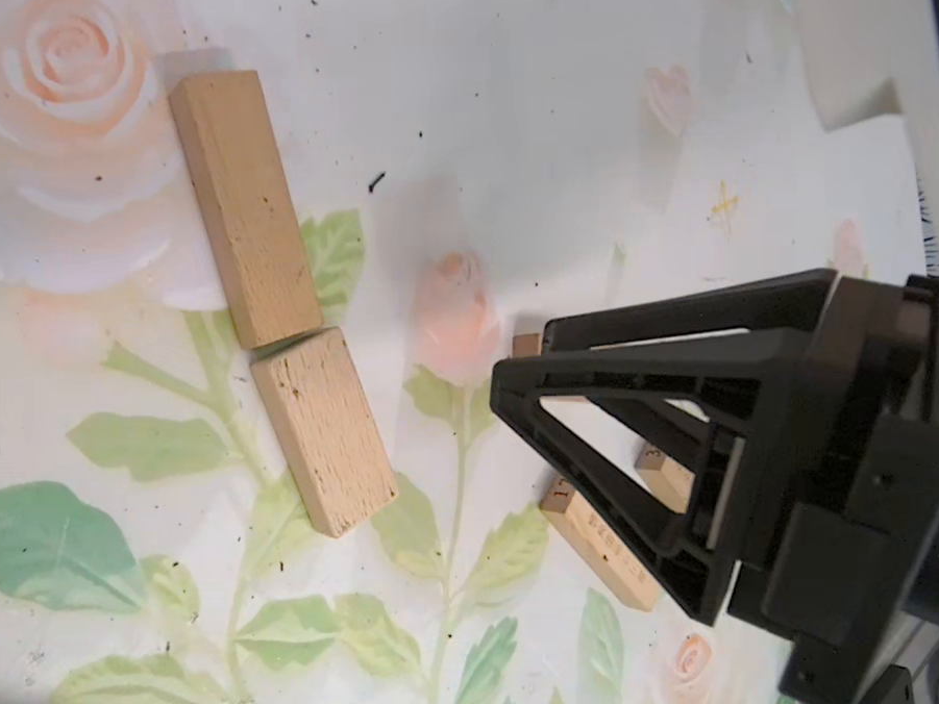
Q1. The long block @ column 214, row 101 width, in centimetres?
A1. 2.7

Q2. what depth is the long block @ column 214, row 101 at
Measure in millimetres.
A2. 204

